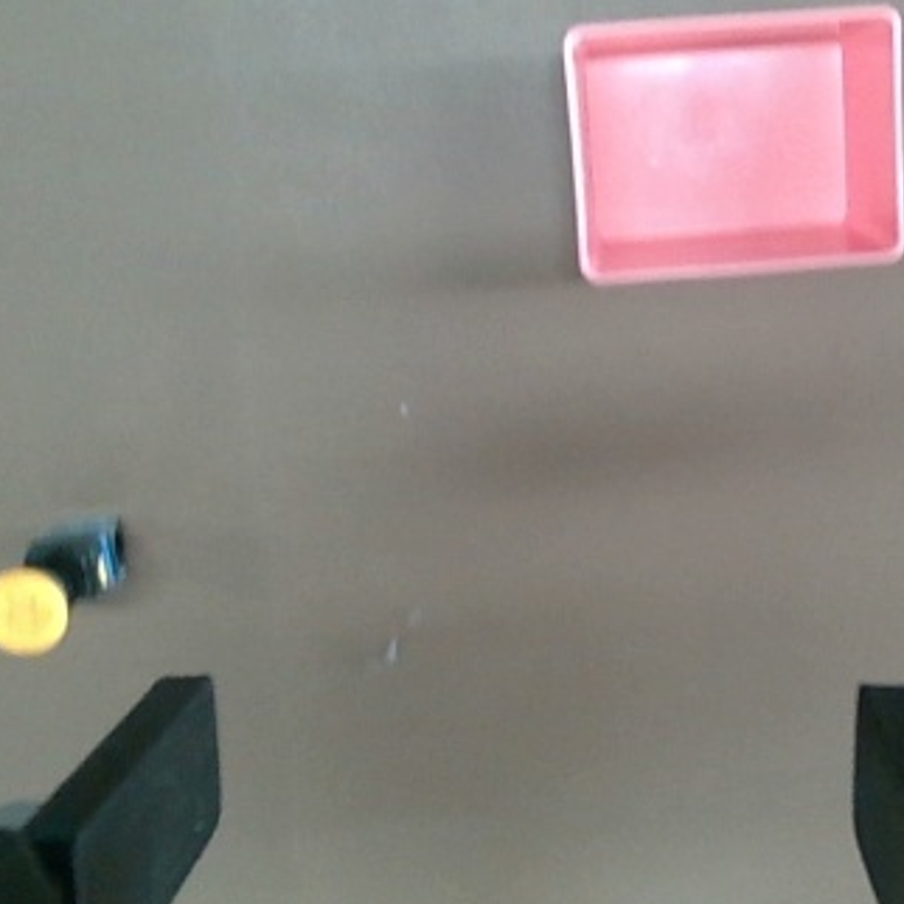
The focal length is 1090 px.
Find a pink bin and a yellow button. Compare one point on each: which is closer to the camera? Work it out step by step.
Pink bin: at (739, 150), depth ≈ 54.0 cm
Yellow button: at (23, 607), depth ≈ 47.8 cm
Compare the depths: 47.8 < 54.0
Closer: yellow button
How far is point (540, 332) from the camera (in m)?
0.552
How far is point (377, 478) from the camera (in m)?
0.562
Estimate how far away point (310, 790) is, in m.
0.589
